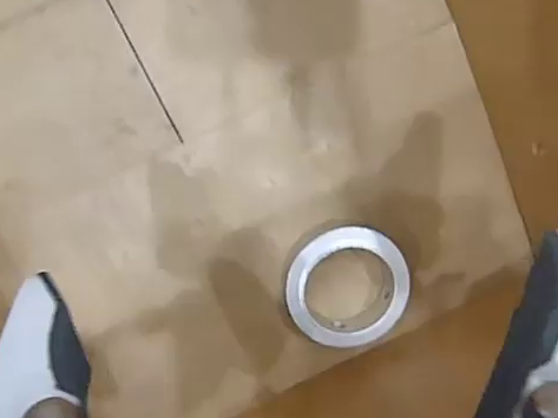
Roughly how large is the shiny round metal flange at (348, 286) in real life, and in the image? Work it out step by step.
Physical size ≈ 5.1 cm
Endpoints: (286, 286), (411, 286)
Size in pixels = 411 − 286 = 125 px
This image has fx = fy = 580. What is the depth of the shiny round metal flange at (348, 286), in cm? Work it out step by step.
Distance = focal length × physical size ÷ size in pixels = 580 × 5.1 ÷ 125 = 23.7 cm
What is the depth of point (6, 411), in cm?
8.9
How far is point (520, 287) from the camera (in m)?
0.25
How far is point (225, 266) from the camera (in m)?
0.23
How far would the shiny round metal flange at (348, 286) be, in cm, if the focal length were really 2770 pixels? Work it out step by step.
Distance = focal length × physical size ÷ size in pixels = 2770 × 5.1 ÷ 125 = 113.0 cm
